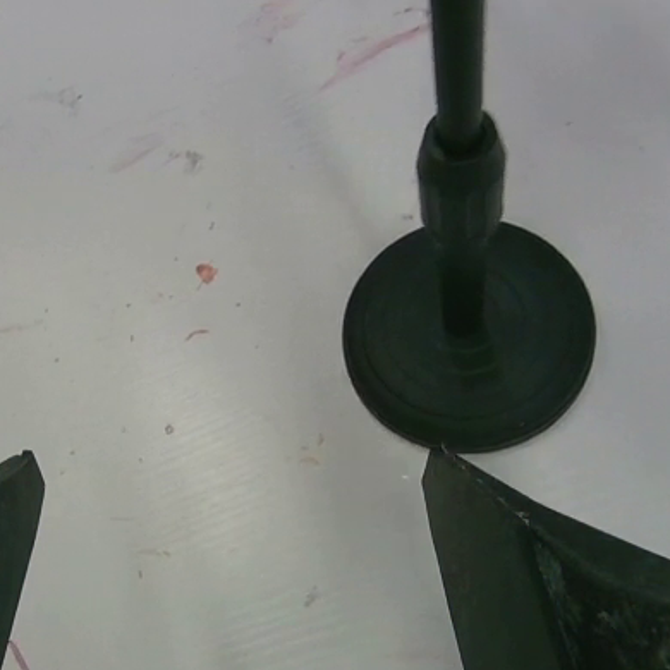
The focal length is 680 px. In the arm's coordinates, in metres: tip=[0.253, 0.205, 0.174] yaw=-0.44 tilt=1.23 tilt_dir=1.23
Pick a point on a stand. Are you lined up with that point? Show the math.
Stand: at (469, 318)
Where the gripper would land if lowered straight down: (344, 548)
Error right in the image ≈ 0.062 m
Error up in the image ≈ 0.085 m
Image right, in the arm's axes = (cos(yaw), sin(yaw)) = (cos(-0.44), sin(-0.44)) = (0.905, -0.426)
Image up, in the arm's axes = (-sin(yaw), cos(yaw)) = (0.426, 0.905)
Move = error right * image right + error up * image up = 0.062 * (0.905, -0.426) + 0.085 * (0.426, 0.905) = (0.092, 0.051) m
Target = tip + move = (0.253, 0.205) + (0.092, 0.051) = (0.345, 0.256) m
Distance to move = sqrt(0.092^2 + 0.051^2) = 0.105 m
Lined up (within 0.02 m)? 0.105 >= 0.02, so no
